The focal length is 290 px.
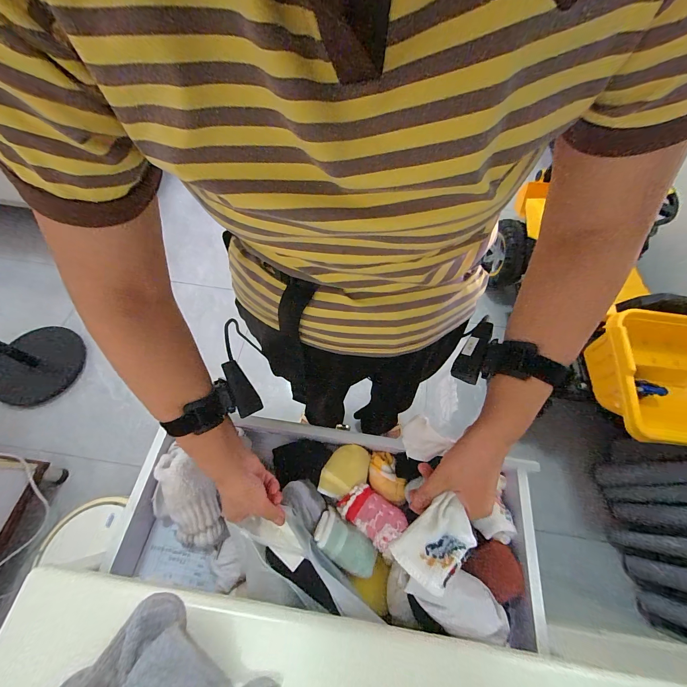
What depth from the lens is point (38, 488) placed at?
886 millimetres

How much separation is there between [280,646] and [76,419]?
3.677 ft

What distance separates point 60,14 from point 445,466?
1.338 ft

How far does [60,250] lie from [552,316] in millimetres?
422

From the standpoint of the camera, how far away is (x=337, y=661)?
39.0cm

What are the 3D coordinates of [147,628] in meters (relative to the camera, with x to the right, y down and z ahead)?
(-0.207, 0.301, 0.311)

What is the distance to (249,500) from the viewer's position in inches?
13.56

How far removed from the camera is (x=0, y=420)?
102.0 cm

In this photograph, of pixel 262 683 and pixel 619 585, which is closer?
pixel 262 683

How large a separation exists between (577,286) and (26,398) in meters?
1.621

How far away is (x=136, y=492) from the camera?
416 mm

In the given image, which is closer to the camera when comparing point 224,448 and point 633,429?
point 224,448

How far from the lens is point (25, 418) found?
1035mm

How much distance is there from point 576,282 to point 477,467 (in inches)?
7.87

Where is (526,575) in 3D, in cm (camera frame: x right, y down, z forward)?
(24.6, 31.1, 39.5)

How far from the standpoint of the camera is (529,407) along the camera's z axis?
28.5 cm

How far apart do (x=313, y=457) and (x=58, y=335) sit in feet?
4.257

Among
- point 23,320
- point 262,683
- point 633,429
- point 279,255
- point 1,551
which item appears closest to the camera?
point 279,255

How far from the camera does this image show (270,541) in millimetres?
387

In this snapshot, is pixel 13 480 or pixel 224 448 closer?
pixel 224 448

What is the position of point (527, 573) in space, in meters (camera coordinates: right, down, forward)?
(0.247, 0.310, 0.395)

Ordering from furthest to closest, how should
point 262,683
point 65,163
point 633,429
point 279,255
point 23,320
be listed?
point 23,320
point 633,429
point 262,683
point 279,255
point 65,163

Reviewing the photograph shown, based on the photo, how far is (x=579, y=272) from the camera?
26.7cm
